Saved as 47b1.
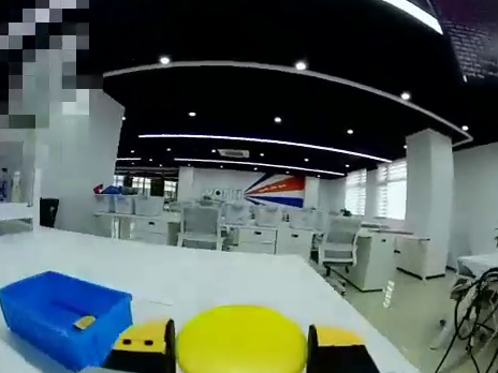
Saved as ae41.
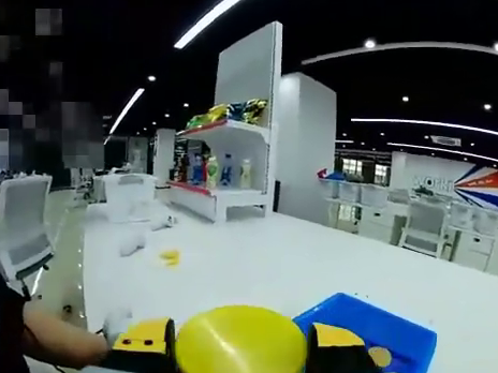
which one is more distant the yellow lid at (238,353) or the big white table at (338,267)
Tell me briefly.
The big white table, I'd say.

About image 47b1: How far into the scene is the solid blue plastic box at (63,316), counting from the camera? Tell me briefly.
0.9 ft, roughly.

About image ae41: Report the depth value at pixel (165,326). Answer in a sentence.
It's roughly 0.3 ft from the lens.

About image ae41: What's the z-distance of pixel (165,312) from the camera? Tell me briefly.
About 1.3 ft from the camera.

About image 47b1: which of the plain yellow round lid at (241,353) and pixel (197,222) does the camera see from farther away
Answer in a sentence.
Pixel (197,222) is the more distant one.

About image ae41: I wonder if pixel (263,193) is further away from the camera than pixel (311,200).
no

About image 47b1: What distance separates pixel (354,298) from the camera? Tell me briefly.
Close to 7.3 ft.

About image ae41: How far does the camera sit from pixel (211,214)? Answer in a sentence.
It's about 3.9 ft away.

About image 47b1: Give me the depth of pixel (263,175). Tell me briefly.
17.8 ft.

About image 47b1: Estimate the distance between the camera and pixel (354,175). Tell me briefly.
Looks like 18.6 ft.

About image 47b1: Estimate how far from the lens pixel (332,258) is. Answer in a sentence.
I'd say 7.9 ft.

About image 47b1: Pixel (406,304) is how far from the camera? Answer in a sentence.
It's 6.3 ft away.

